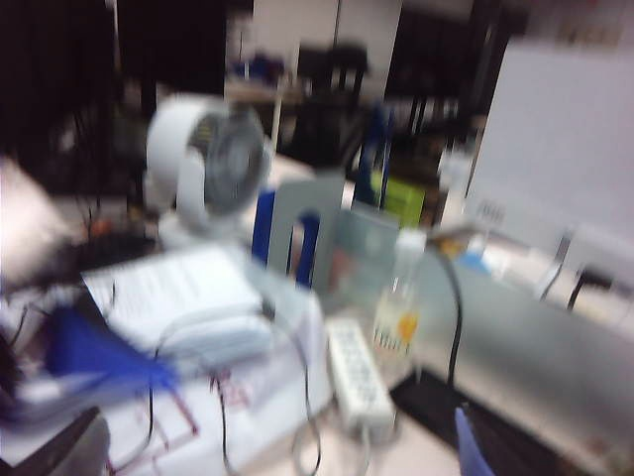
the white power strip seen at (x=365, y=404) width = 6.3cm
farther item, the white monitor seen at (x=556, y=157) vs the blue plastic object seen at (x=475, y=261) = the blue plastic object
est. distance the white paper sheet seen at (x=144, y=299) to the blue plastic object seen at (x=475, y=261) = 65.2cm
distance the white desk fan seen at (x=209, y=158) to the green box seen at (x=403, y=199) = 40.6cm
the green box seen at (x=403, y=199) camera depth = 95.2cm
